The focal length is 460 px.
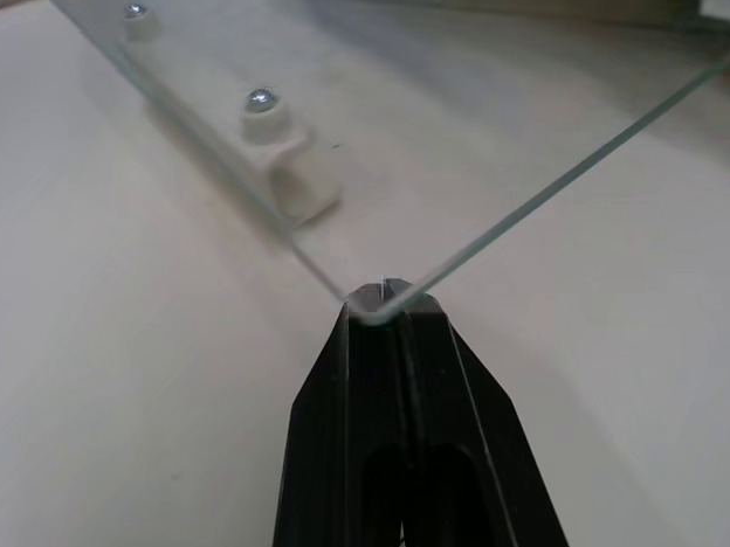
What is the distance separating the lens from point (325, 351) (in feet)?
0.235

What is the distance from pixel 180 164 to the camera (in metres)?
0.163

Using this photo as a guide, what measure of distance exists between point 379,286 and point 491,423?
0.033 m

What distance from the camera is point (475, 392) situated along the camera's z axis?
0.212 feet

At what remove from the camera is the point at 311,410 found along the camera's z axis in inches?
2.51

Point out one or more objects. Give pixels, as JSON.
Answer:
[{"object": "cream handle", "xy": [291, 180]}]

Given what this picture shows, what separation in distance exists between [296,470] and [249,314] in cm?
7.4

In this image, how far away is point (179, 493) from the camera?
0.095m

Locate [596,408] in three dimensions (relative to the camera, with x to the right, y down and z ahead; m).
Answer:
(0.049, 0.029, 0.098)

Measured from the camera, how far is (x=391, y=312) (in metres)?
0.077

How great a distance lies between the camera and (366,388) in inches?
2.53

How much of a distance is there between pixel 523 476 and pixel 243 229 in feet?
0.357

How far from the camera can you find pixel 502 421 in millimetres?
62

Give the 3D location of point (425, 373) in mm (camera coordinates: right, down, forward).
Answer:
(8, 14, 65)
